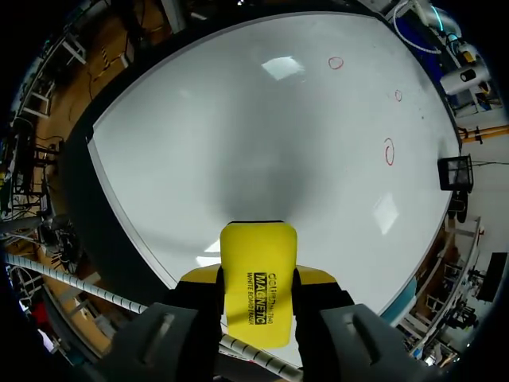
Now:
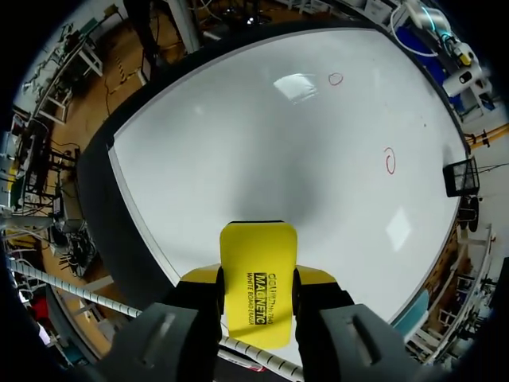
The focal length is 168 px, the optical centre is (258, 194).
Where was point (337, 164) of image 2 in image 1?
[331, 154]
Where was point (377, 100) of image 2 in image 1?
[375, 89]
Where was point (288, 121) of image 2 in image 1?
[279, 106]
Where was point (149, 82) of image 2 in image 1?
[132, 64]
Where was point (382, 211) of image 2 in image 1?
[376, 204]
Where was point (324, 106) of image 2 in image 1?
[319, 91]
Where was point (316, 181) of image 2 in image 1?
[308, 172]
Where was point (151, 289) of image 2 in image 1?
[140, 286]
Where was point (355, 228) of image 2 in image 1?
[348, 222]
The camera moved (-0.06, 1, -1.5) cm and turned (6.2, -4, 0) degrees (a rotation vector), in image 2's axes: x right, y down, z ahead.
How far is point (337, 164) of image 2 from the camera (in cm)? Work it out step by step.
Match in image 1: (331, 154)
Lens distortion: too large to triangulate
Depth by eye ~ 19.8 cm
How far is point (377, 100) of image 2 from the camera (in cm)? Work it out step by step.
Match in image 1: (375, 89)
Lens distortion: too large to triangulate
Depth by eye ~ 21.1 cm
